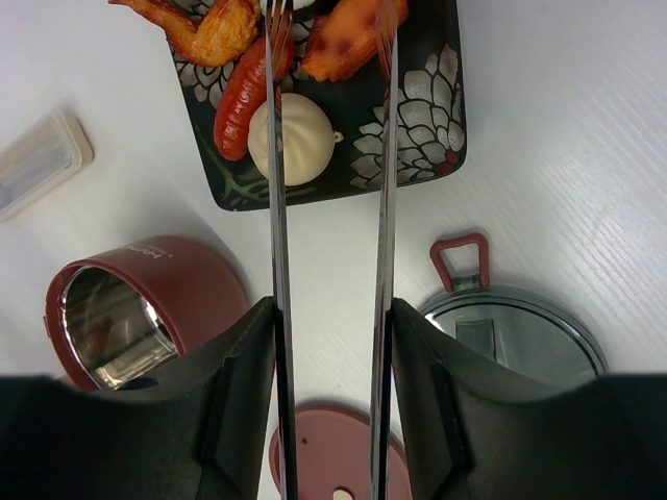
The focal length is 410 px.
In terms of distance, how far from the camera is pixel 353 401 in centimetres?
35.4

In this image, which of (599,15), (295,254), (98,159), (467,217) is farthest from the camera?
(98,159)

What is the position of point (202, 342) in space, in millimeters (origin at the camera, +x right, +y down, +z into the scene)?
(-96, 63, 290)

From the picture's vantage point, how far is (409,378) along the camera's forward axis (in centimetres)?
11.1

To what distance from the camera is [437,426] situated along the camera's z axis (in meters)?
0.080

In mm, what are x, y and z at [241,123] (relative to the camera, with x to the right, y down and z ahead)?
(-65, -89, 276)

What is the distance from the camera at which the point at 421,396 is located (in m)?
0.096

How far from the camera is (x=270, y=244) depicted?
0.336 m

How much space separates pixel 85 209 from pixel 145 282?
0.193 m

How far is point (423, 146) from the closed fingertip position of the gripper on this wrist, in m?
0.143

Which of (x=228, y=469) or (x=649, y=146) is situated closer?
(x=228, y=469)

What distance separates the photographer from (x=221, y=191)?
12.15 inches

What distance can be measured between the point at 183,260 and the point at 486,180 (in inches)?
8.92

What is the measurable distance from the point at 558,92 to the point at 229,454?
0.805 ft

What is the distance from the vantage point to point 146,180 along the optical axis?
0.366 m

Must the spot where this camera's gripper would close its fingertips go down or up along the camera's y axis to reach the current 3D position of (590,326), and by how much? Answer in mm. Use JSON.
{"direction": "down", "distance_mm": 27}

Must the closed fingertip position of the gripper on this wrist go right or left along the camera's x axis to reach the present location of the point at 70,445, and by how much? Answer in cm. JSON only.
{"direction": "left", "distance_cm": 2.4}

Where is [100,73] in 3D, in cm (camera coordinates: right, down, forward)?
(-20.5, -15.7, 34.9)

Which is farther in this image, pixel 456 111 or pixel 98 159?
pixel 98 159

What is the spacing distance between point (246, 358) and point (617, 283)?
24.4cm

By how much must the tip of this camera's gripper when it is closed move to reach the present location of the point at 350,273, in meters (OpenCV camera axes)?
(0.012, -0.005, 0.166)

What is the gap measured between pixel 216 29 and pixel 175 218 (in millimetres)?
167

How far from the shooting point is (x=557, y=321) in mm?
253

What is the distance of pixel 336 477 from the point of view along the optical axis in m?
0.382

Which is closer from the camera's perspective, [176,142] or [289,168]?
[289,168]

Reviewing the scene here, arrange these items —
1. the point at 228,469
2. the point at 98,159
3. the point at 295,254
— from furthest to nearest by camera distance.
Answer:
the point at 98,159 → the point at 295,254 → the point at 228,469

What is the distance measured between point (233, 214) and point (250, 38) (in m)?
0.135
